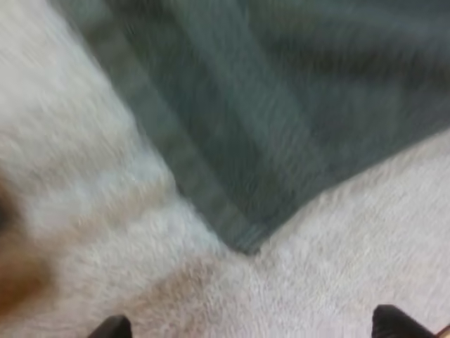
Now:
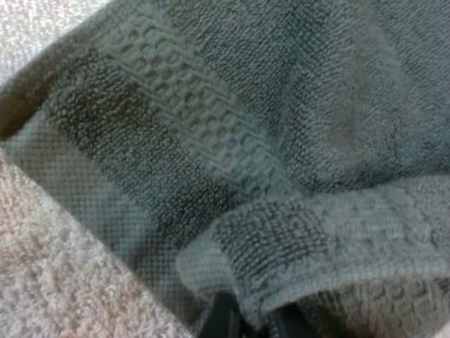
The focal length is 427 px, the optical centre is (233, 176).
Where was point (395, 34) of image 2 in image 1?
out of view
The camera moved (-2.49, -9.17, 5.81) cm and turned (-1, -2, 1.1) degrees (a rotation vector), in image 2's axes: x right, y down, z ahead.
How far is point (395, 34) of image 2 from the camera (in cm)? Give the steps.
In image 1: out of view, so can't triangulate
Estimated depth: about 14.5 cm
